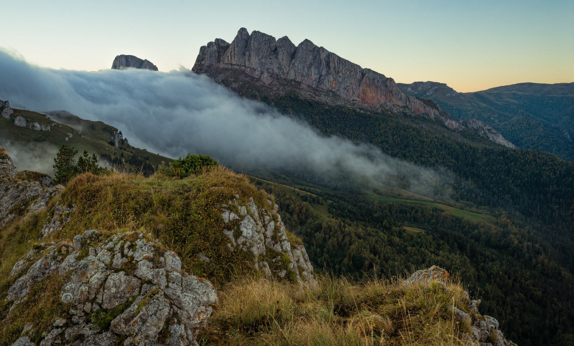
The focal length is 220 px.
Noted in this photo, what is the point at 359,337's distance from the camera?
4.05 meters

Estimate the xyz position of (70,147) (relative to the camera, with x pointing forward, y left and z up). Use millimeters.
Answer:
(26891, 26072, 3009)

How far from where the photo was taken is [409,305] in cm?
519

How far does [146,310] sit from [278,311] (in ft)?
9.11

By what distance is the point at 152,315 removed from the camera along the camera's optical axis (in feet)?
12.9

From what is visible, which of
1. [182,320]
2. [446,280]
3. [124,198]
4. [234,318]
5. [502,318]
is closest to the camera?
[182,320]

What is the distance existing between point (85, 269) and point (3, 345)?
1.40m

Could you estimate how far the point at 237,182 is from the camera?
11.7 meters

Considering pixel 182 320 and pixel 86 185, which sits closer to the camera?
pixel 182 320

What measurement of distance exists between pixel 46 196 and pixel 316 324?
592 inches

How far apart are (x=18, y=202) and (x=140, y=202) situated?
998cm

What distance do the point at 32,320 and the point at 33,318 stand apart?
3 centimetres

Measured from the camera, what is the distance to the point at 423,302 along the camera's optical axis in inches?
204

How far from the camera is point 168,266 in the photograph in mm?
5008

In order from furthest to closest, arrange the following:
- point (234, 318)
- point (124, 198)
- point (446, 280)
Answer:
point (124, 198) → point (446, 280) → point (234, 318)

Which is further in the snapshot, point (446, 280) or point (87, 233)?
point (446, 280)

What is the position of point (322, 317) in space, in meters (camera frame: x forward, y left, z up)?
(5.08, -0.80, -3.27)

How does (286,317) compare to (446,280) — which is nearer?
(286,317)

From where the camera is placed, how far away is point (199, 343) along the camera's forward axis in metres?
4.32

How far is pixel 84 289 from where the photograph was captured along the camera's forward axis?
4.14 m

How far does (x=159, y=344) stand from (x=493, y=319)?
839cm

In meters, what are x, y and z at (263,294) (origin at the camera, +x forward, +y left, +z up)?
(5.92, 0.61, -3.20)

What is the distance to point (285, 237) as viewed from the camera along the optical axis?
41.2 ft
